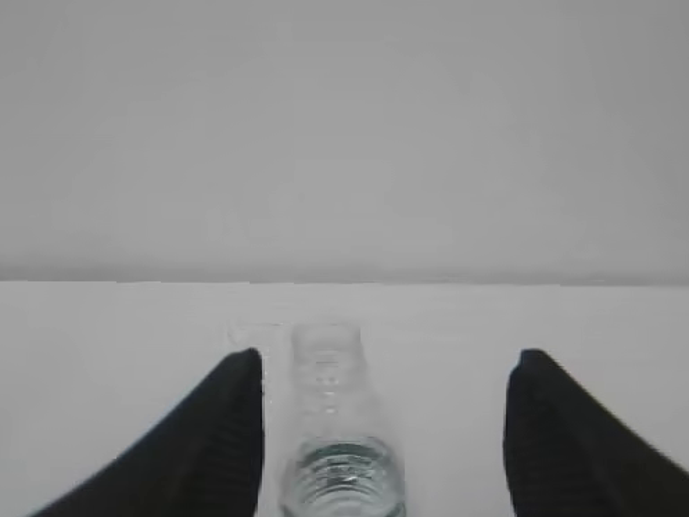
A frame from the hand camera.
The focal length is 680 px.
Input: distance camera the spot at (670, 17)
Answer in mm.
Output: 463
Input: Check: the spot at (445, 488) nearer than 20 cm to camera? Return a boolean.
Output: False
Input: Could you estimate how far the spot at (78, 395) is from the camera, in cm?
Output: 52
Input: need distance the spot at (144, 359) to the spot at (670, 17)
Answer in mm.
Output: 466
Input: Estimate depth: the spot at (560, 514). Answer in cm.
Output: 9
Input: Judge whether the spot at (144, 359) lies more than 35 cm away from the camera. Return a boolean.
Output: True
